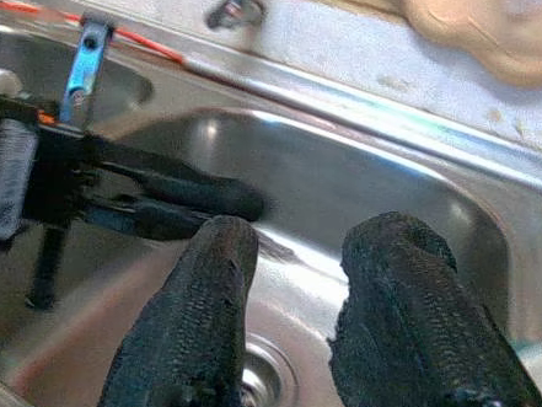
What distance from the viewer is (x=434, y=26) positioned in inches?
19.14

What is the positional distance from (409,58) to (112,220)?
16.43 inches

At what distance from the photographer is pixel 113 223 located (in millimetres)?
210

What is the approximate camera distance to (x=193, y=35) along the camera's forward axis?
634 millimetres

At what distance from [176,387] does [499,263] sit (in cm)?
38.7

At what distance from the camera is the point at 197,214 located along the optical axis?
0.210 metres

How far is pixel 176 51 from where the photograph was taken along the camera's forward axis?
61.8cm

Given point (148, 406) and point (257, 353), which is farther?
point (257, 353)

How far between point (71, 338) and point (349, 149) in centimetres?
31.3

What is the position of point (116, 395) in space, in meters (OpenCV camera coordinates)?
(-0.019, 0.023, 0.061)

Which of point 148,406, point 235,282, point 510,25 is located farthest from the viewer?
point 510,25

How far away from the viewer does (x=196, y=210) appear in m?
0.211

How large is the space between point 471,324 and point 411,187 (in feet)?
1.415

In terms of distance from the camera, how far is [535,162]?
1.629 feet

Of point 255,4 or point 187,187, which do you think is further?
point 255,4

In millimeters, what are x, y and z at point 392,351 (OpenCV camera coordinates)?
(17, 21, 72)

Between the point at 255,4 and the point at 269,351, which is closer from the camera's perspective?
the point at 269,351

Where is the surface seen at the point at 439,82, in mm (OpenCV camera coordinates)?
(178, -128, 524)

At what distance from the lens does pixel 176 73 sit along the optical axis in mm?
584

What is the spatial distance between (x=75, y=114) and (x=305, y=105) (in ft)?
1.224

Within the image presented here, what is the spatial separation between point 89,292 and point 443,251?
0.426 meters

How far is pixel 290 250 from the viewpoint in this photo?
562 millimetres

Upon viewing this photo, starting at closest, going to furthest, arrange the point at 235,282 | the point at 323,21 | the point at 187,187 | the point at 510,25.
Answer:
the point at 235,282 → the point at 187,187 → the point at 510,25 → the point at 323,21
